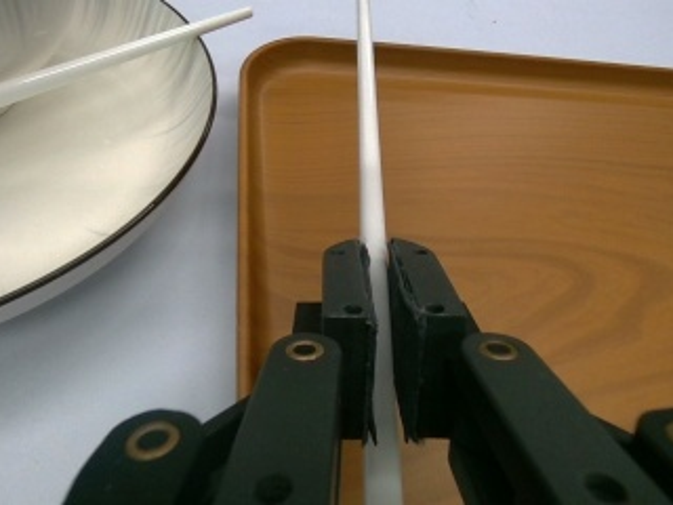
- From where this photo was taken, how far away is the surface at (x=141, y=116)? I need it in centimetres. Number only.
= 16.5
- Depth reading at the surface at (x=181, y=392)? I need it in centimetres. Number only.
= 11.9
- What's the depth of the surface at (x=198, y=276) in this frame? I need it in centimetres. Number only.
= 14.1
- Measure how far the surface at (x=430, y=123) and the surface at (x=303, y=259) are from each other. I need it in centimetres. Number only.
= 9.6
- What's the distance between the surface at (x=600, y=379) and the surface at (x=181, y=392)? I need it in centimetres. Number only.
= 12.2
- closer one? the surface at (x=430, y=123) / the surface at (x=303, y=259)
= surface at (x=303, y=259)
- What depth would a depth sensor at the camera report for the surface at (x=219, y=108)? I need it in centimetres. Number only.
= 18.9
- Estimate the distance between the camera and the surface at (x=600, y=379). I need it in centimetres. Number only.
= 13.9
